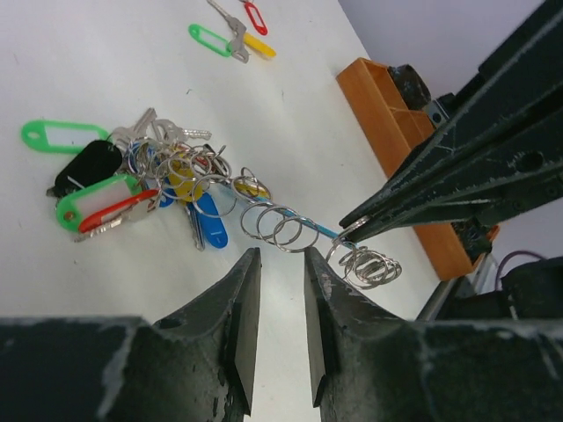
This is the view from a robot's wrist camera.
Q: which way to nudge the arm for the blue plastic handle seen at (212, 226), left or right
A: left
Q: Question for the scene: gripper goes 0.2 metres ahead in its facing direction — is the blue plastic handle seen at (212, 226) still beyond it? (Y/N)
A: N
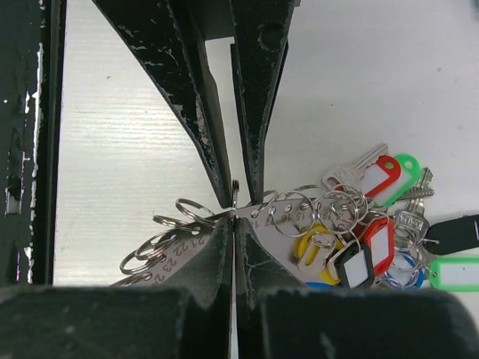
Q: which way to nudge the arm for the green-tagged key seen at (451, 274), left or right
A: right
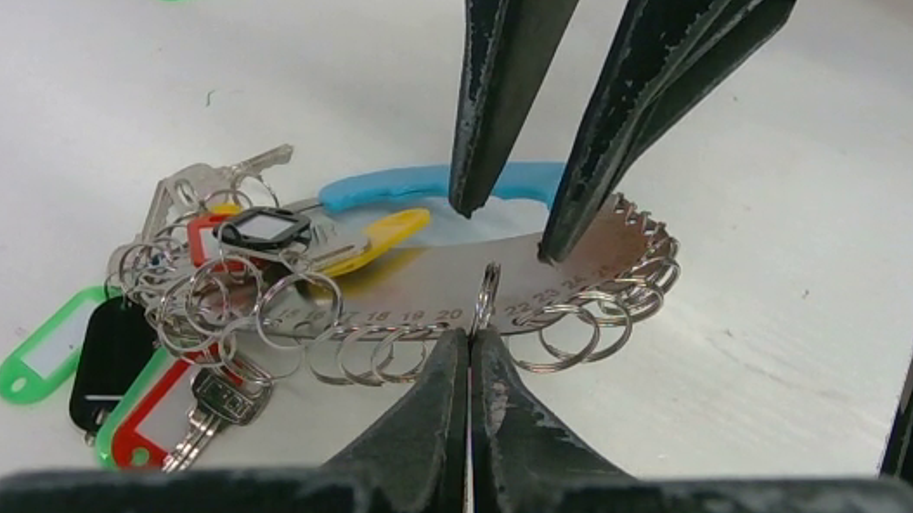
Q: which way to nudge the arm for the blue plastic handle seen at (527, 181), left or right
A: right
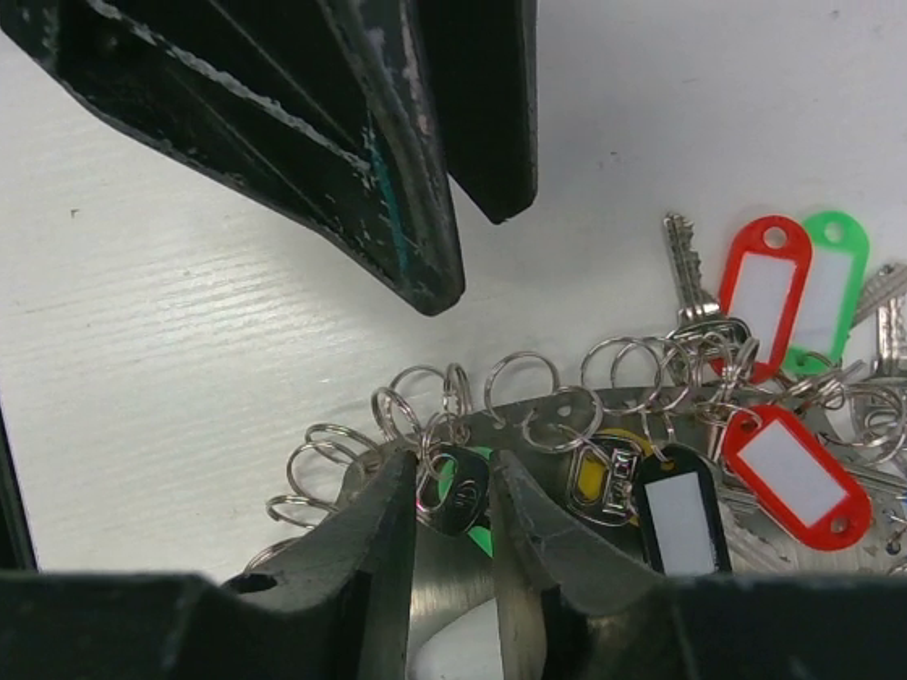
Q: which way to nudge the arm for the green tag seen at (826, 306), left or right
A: right
